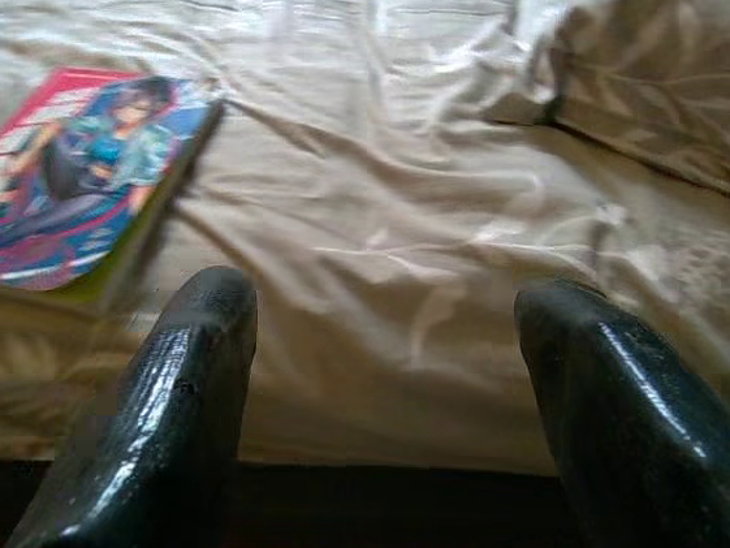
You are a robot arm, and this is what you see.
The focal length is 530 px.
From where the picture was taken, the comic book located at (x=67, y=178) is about 0.338 meters away.
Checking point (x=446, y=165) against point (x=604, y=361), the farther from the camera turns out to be point (x=446, y=165).
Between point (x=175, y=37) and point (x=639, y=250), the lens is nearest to point (x=639, y=250).
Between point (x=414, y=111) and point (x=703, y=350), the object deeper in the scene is point (x=414, y=111).
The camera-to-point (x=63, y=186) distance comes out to 0.333 meters.
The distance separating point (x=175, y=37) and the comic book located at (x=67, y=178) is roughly 0.204 meters.
